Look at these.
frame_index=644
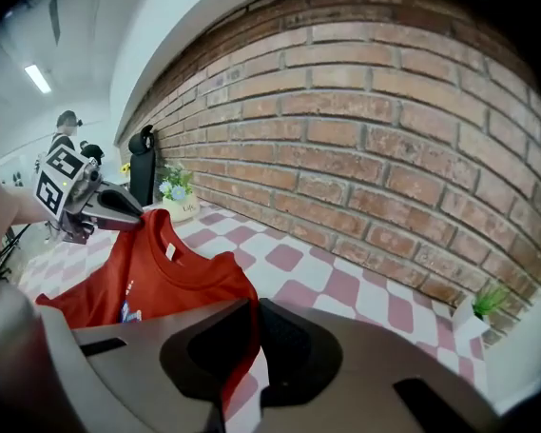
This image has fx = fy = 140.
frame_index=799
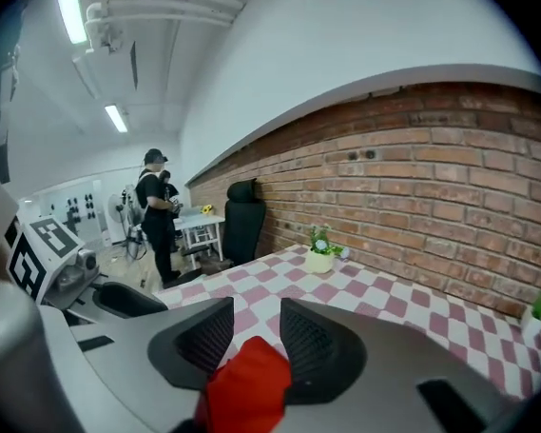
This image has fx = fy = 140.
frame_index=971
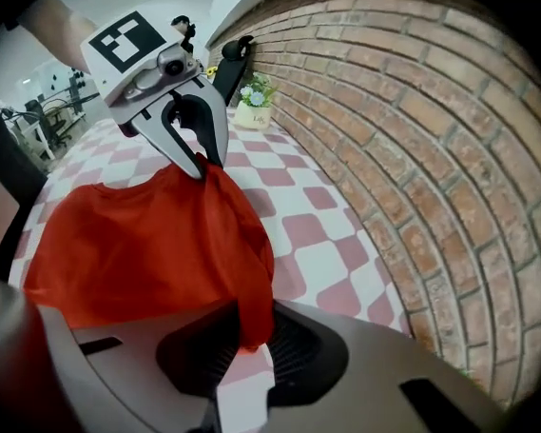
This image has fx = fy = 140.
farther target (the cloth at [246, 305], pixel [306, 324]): The cloth at [246, 305]
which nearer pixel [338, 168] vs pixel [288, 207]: Pixel [288, 207]
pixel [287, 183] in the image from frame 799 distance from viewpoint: 0.84m
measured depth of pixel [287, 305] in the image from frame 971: 0.09m
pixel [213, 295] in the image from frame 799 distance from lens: 0.40m
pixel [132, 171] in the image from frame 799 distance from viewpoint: 2.76m
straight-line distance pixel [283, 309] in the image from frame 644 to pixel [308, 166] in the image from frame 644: 0.30m
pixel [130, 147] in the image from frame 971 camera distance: 0.26m
